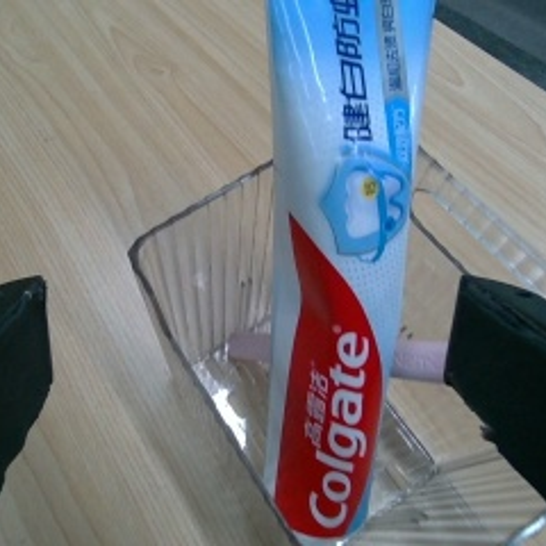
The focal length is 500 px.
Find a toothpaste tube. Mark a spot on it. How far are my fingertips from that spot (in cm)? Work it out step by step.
Where the fingertips would meet: pixel (245, 301), depth ≈ 11.2 cm
Toothpaste tube: pixel (349, 44), depth ≈ 12.4 cm
Ahead = object depth − fingertip depth = 12.4 − 11.2 = 1.2 cm
Right of the fingertips ≈ 2.7 cm
Down from the fingertips ≈ -6.4 cm
Straight-line distance = √(ahead² + right² + down²) = √(1.2² + 2.7² + (-6.4)²) = 7.0 cm
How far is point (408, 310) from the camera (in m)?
0.180
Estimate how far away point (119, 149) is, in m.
0.303
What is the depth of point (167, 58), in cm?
34.6
